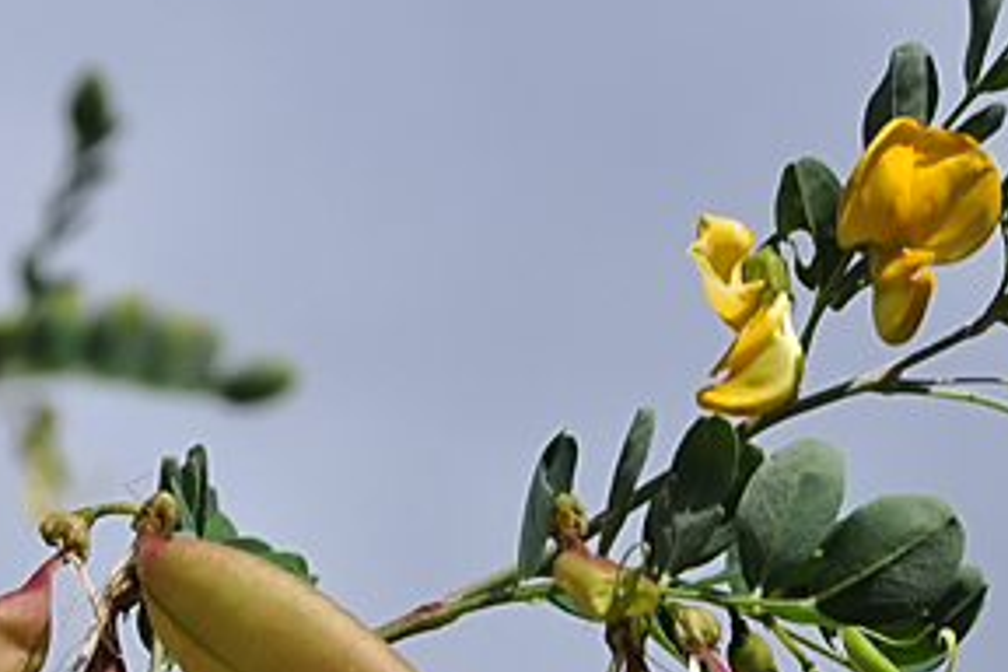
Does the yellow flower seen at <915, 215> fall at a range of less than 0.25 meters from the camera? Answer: no
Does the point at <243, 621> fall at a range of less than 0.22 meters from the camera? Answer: no
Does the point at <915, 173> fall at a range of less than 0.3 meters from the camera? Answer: no
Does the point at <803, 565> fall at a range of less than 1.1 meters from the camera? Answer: yes
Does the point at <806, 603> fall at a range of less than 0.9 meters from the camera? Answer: yes
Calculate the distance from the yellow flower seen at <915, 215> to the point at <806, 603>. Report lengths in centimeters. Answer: 4.9 centimeters
